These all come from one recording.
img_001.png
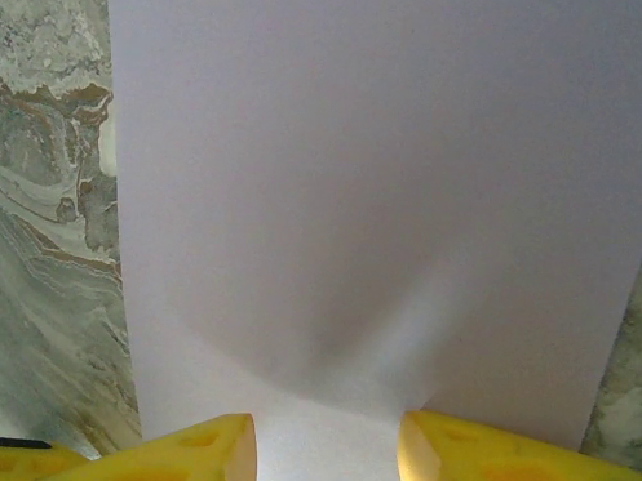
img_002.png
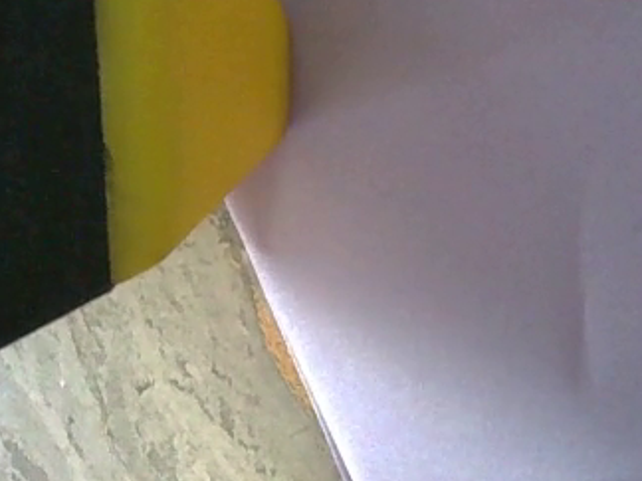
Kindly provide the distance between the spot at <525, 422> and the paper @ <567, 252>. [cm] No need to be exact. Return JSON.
{"answer_cm": 2}
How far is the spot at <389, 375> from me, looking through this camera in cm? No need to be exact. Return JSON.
{"answer_cm": 9}
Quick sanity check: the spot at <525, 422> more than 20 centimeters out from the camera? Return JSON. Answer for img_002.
{"answer": false}
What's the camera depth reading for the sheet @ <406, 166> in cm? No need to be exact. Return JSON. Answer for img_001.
{"answer_cm": 8}
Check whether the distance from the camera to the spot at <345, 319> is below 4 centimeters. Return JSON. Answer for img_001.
{"answer": false}
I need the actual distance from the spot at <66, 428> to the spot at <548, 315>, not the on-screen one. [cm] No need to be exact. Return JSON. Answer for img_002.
{"answer_cm": 8}
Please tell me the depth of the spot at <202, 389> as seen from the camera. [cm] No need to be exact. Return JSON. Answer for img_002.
{"answer_cm": 11}
